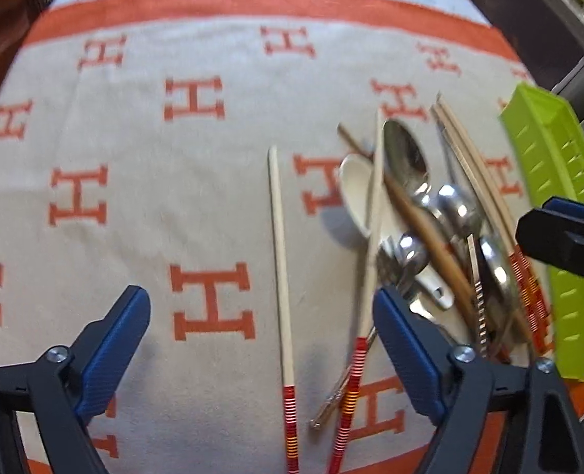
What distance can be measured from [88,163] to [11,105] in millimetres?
125

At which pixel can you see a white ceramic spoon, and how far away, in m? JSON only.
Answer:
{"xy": [356, 194], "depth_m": 0.188}

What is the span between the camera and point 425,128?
0.245 metres

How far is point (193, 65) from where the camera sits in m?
0.223

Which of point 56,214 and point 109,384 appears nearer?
point 109,384

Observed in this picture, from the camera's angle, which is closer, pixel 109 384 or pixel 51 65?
pixel 109 384

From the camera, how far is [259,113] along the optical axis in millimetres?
219

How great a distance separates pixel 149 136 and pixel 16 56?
0.721ft

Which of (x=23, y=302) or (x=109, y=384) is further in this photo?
(x=23, y=302)

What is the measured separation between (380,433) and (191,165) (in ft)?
0.700

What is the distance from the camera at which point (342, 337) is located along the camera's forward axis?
0.600 feet

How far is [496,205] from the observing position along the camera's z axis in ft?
0.757

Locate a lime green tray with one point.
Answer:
[579,312]

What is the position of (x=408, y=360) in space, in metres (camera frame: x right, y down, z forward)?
(0.037, 0.040, 0.091)

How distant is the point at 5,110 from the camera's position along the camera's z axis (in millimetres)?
180

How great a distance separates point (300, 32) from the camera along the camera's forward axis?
256mm

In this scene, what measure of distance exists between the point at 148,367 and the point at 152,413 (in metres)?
0.029

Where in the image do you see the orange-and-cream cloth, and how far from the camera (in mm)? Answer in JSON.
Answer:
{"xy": [147, 194], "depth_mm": 186}

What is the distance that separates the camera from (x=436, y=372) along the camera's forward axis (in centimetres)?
7.6

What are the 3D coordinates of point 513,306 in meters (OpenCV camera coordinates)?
(0.158, 0.054, 0.184)
